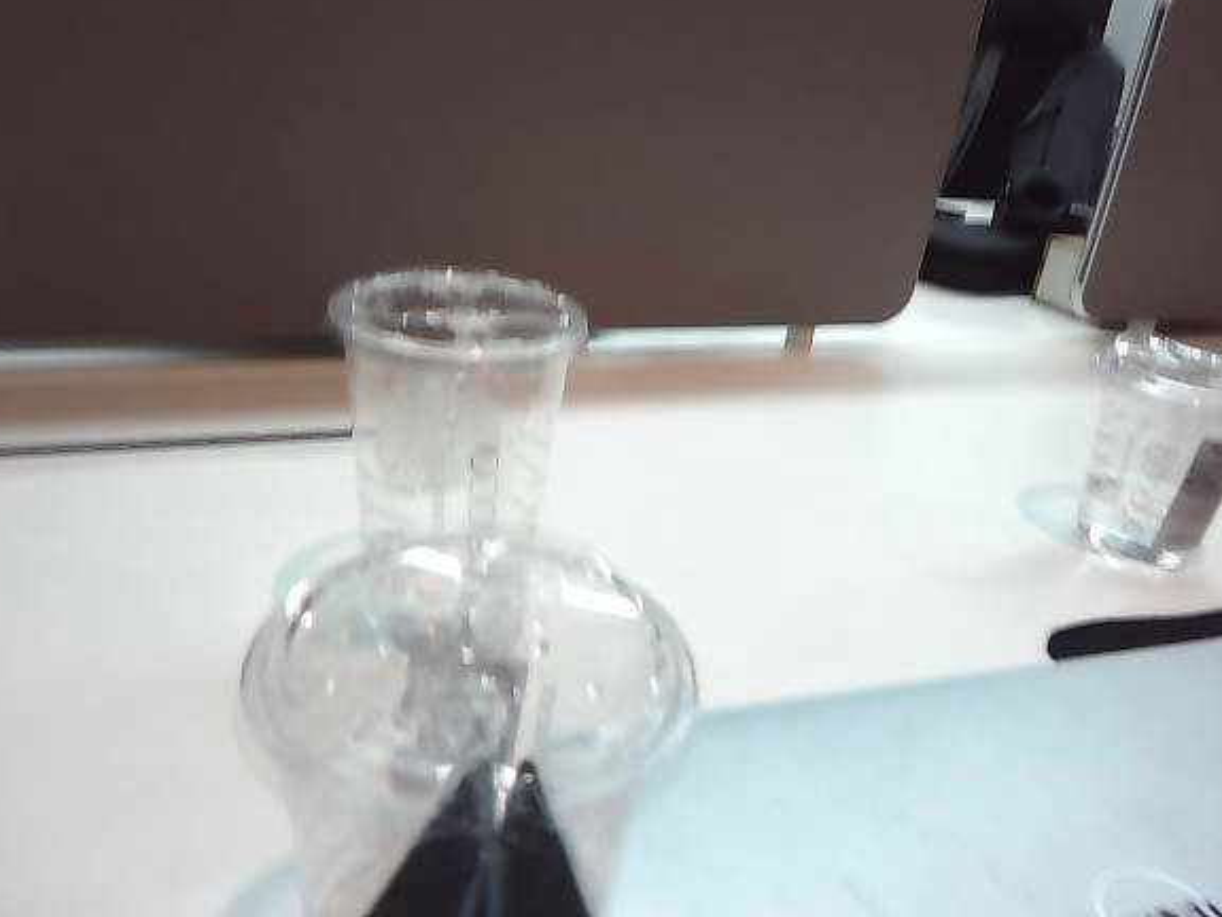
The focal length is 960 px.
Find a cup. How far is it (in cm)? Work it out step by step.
Position in the image: (1178, 406)
Edge pixels: (1155, 564), (1182, 345)
Size in the image = √((1182 − 1155)² + (564 − 345)²) = 221 px
Real size ≈ 11.9 cm
Depth = focal length × real size ÷ size in the image = 960 × 11.9 ÷ 221 = 51.7 cm
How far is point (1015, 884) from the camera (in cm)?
29.3
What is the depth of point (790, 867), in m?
0.292
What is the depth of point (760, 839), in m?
0.301
